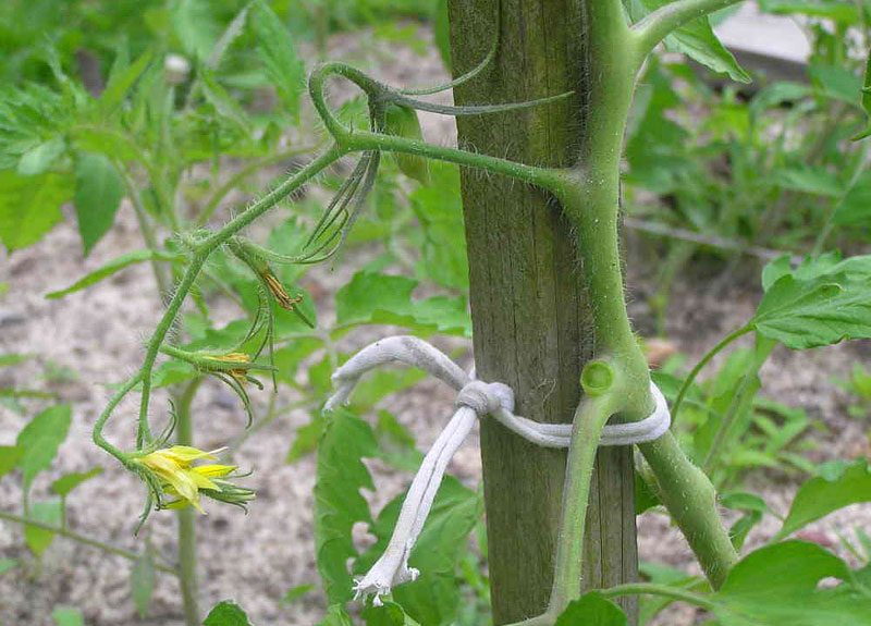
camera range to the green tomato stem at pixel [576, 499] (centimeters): 44
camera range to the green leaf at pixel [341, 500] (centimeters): 56
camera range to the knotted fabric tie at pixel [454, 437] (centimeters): 48
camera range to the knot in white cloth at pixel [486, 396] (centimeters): 49
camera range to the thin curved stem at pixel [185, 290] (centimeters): 42
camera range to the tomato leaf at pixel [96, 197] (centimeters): 67
